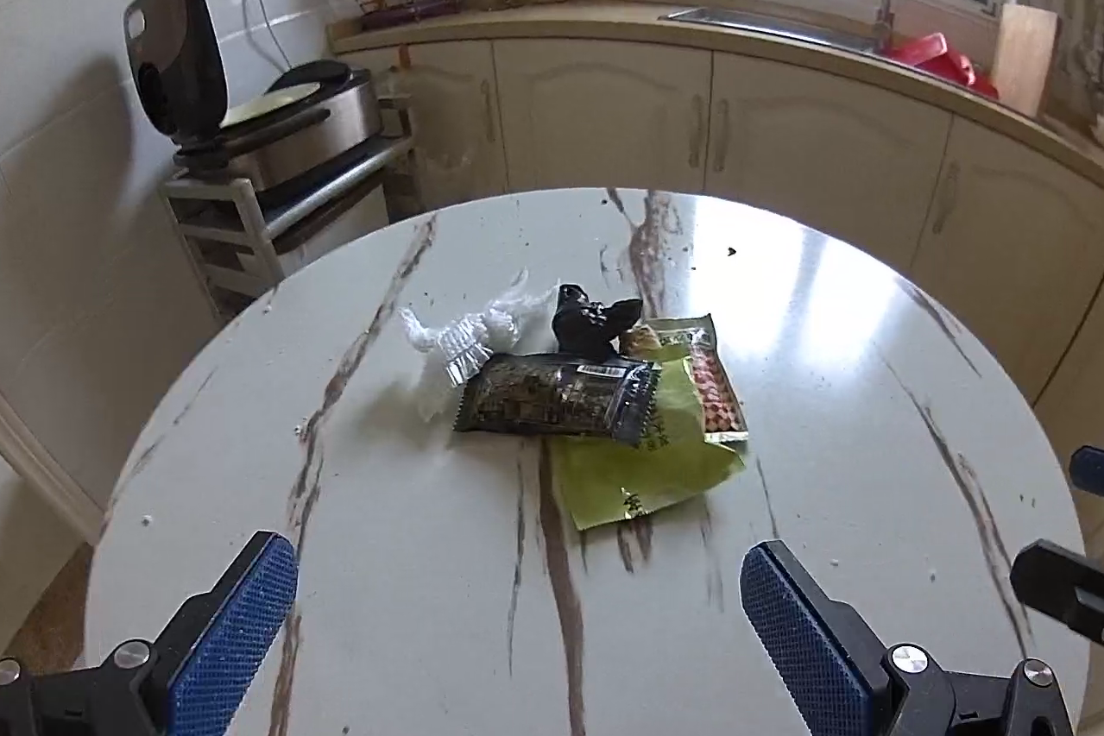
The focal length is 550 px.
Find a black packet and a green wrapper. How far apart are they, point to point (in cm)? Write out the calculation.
Black packet: pixel (530, 395), depth ~ 28.3 cm
Green wrapper: pixel (607, 481), depth ~ 25.9 cm
Difference in the image plane ~ 5.4 cm
Depth difference = 28.3 - 25.9 = 2.4 cm
Distance = sqrt(difference in the image plane**2 + depth difference**2) = sqrt(5.4**2 + 2.4**2) = 5.9 cm
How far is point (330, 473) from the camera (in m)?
0.283
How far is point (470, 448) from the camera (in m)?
0.289
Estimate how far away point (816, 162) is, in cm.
84.1
